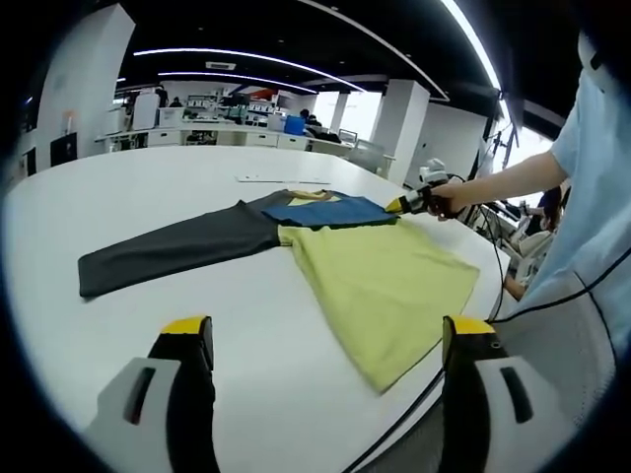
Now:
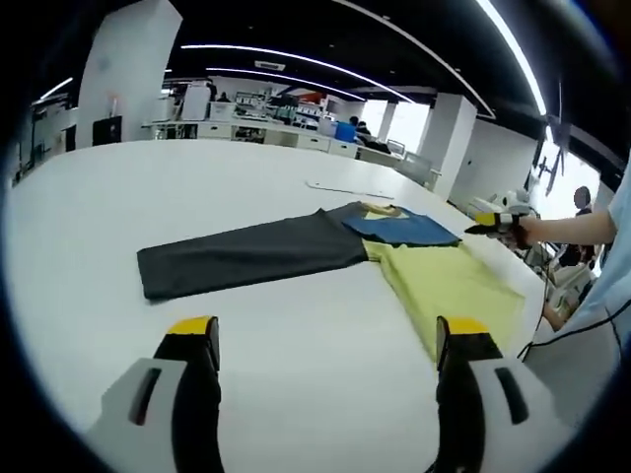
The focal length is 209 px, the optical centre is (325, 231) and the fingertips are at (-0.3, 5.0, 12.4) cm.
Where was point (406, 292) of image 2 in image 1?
[314, 273]
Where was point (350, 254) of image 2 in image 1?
[259, 241]
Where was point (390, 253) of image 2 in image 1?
[303, 236]
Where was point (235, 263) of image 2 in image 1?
[151, 259]
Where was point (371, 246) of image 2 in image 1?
[284, 231]
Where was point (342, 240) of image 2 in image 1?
[256, 228]
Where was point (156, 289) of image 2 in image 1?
[88, 288]
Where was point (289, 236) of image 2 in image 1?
[204, 229]
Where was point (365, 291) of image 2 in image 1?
[270, 276]
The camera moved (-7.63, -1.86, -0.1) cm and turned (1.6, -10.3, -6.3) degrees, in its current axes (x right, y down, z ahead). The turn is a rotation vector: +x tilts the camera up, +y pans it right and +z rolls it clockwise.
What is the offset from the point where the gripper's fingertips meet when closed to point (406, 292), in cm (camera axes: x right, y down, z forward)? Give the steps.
Match in image 1: (314, 273)
Lens distortion: too large to triangulate
Depth by eye ≈ 25.1 cm
Right of the camera ≈ 10.7 cm
Down from the camera ≈ 8.0 cm
Offset = (right, down, depth) − fingertips = (10.7, 8.0, 25.1) − (-0.3, 5.0, 12.4) = (11.0, 3.0, 12.7) cm
Is that point where the fingertips would close? no
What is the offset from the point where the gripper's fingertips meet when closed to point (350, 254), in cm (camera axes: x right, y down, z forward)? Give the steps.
Match in image 1: (259, 241)
Lens distortion: small
Without the rotation = (259, 241) rotated by (-1.6, 10.3, 6.3) degrees = (297, 241)
Disparity in x = 297 − 350 = -53 px
Pixels from centre = 297 − 325 = -28 px
Depth = (focal length × move right − pixels from centre × move ahead) ÷ disparity = (209 × (-7.63) − (-28) × (-0.1)) ÷ (-53) = (-1594.67 − 2.8) ÷ (-53) = -1597.47 ÷ (-53) = 30.1 cm
Right of the camera = (x − centre x) × depth ÷ focal length = (350 − 325) × 30.1 ÷ 209 = 3.6 cm
Down from the camera = (y − centre y) × depth ÷ focal length = (254 − 231) × 30.1 ÷ 209 = 3.3 cm
Offset = (right, down, depth) − fingertips = (3.6, 3.3, 30.1) − (-0.3, 5.0, 12.4) = (3.9, -1.7, 17.7) cm
Is that point where the fingertips would close? no
